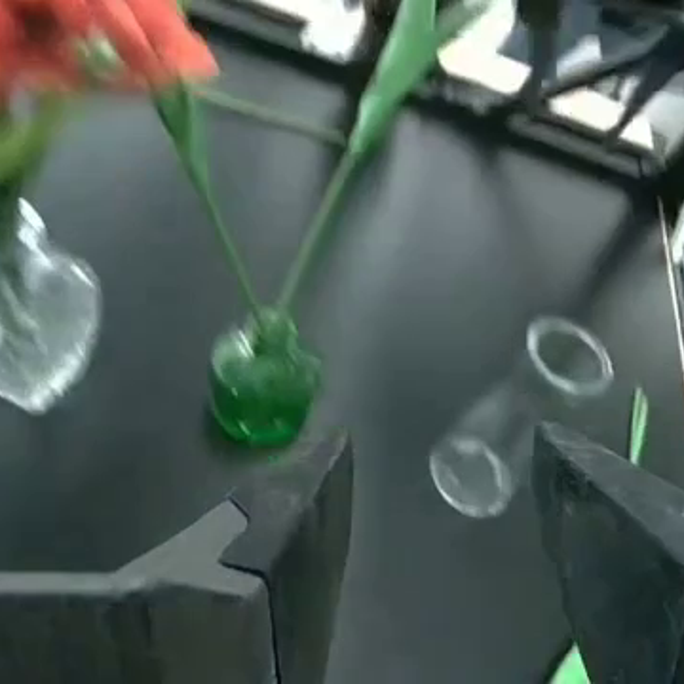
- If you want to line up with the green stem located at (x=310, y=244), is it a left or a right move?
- left
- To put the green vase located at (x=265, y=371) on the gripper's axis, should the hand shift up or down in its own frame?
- down
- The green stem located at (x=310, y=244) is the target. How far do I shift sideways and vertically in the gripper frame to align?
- 8.0cm left, 3.8cm down
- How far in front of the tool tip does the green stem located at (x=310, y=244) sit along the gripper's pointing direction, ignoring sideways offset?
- 41.2cm
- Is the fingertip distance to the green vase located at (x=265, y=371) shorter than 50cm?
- yes
